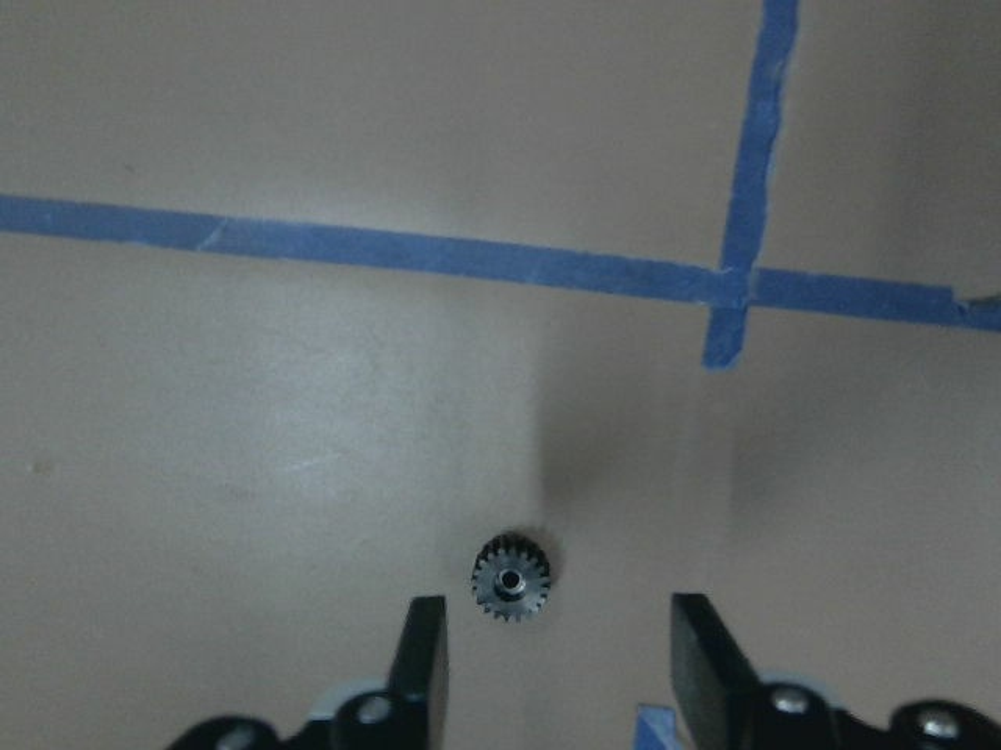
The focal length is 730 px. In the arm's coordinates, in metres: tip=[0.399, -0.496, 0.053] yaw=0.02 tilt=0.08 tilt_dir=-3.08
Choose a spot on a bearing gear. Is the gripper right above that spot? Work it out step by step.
Bearing gear: pixel (512, 578)
Where the gripper would land: (559, 556)
Gap right in the picture ≈ -0.013 m
Gap up in the picture ≈ -0.004 m
Picture right, in the arm's axes = (cos(yaw), sin(yaw)) = (cos(0.02), sin(0.02)) = (1.000, 0.020)
Picture up, in the arm's axes = (-sin(yaw), cos(yaw)) = (-0.020, 1.000)
Move = gap right · picture right + gap up · picture up = -0.013 · (1.000, 0.020) + (-0.004) · (-0.020, 1.000) = (-0.013, -0.004) m
Target = tip + move = (0.399, -0.496) + (-0.013, -0.004) = (0.386, -0.500) m
Length of the move = √((-0.013)² + (-0.004)²) = 0.014 m
Lined up (within 0.02 m)? 0.014 < 0.02, so yes
